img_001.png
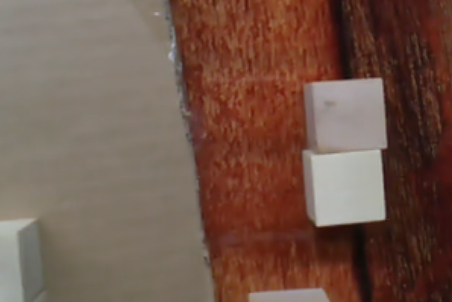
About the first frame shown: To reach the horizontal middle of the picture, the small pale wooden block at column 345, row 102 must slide left.
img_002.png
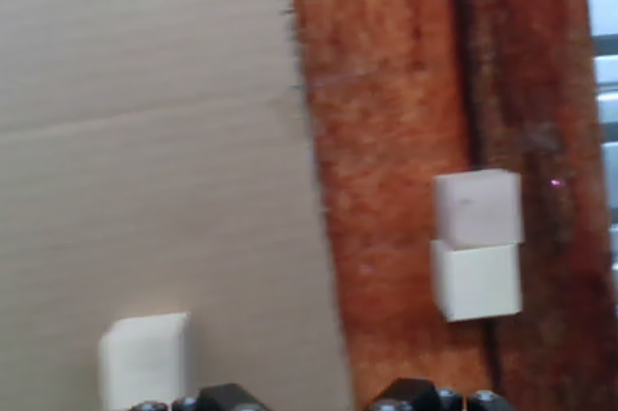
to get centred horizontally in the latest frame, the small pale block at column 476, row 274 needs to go left.
